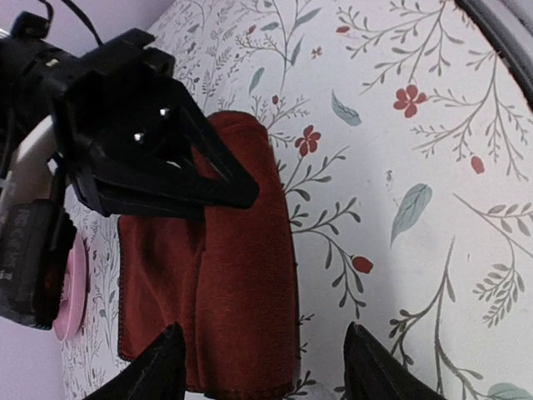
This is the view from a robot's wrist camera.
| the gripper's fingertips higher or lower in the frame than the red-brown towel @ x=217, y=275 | lower |
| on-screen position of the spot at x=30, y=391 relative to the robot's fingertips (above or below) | below |
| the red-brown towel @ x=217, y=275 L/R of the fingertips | left |
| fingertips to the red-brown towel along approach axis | 3.2 centimeters |
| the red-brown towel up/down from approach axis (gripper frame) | up: 0.3 centimeters |
